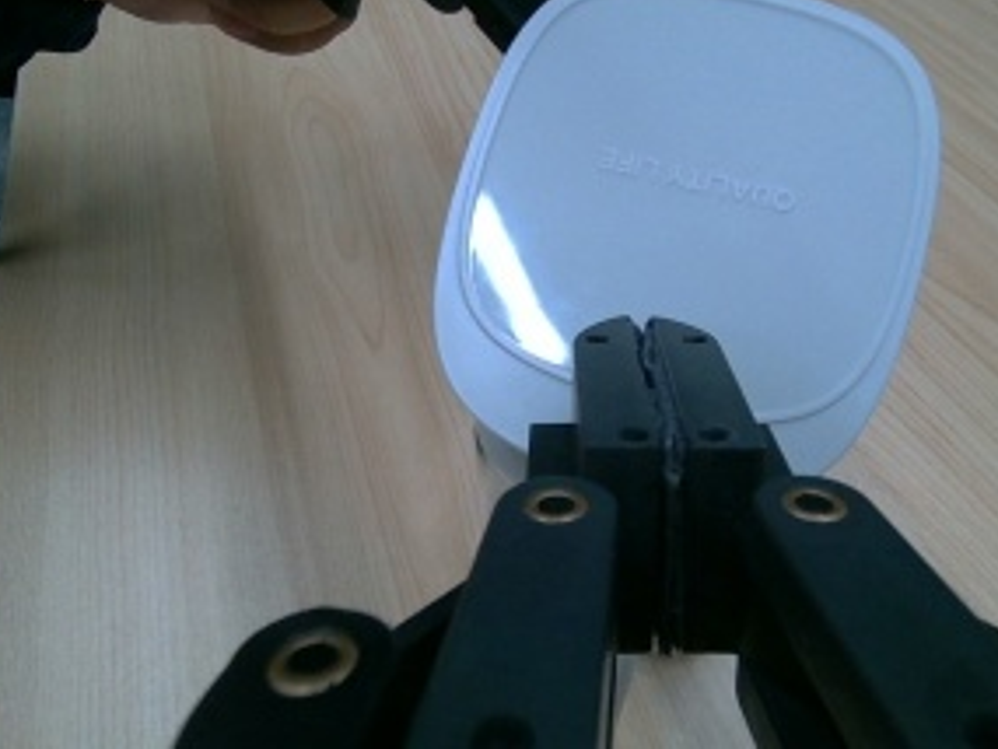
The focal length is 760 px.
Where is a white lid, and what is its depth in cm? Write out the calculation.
Location: (698, 180)
Edges: (460, 186), (923, 263)
Size in pixels = sqrt((923 - 460)**2 + (263 - 186)**2) = 469 px
Actual size ~ 7.3 cm
Distance from the camera = focal length * actual size / size in pixels = 760 * 7.3 / 469 = 11.8 cm
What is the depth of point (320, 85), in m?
0.380
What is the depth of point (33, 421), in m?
0.236
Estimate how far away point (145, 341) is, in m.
0.262
